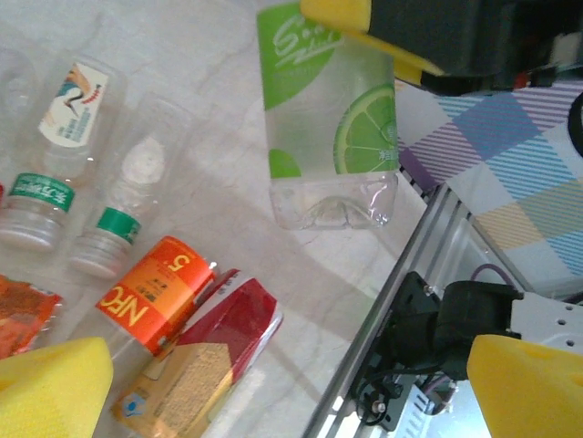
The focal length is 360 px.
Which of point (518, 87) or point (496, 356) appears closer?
point (496, 356)

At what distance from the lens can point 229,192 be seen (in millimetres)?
396

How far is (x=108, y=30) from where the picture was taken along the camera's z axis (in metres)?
0.383

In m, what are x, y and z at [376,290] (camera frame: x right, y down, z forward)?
(0.117, 0.091, 0.464)

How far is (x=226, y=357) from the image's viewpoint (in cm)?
27.0

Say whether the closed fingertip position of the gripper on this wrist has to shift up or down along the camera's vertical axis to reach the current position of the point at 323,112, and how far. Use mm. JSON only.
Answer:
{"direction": "up", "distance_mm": 79}

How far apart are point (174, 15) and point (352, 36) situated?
39.6cm

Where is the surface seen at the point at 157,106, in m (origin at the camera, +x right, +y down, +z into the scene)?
(-0.138, -0.121, 0.380)

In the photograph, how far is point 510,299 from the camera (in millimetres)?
337

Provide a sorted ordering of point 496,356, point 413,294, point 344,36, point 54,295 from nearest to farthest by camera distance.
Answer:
point 496,356, point 344,36, point 54,295, point 413,294

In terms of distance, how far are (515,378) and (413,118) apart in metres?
0.585

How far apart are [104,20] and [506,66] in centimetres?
41.0

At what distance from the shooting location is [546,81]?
134 mm

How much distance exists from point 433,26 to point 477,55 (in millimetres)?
18

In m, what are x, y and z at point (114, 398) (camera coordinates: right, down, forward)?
(-0.123, 0.127, 0.254)

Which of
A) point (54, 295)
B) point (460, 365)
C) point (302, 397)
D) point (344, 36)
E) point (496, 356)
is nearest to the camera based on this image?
point (496, 356)

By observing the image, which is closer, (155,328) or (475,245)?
(155,328)

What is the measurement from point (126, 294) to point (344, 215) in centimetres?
18.2

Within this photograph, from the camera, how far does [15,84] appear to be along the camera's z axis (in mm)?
264

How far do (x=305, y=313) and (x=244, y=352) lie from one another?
129mm

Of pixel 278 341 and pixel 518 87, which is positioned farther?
pixel 278 341

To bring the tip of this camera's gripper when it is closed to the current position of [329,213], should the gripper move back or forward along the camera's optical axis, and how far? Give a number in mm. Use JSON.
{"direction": "forward", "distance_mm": 67}

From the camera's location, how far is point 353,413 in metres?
0.387

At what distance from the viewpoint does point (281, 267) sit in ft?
1.310

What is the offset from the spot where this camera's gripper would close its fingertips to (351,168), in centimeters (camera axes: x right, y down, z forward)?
(2.6, -5.7, 5.7)

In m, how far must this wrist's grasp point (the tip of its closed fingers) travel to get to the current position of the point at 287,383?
0.295

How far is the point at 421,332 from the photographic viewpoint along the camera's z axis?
39.2 cm
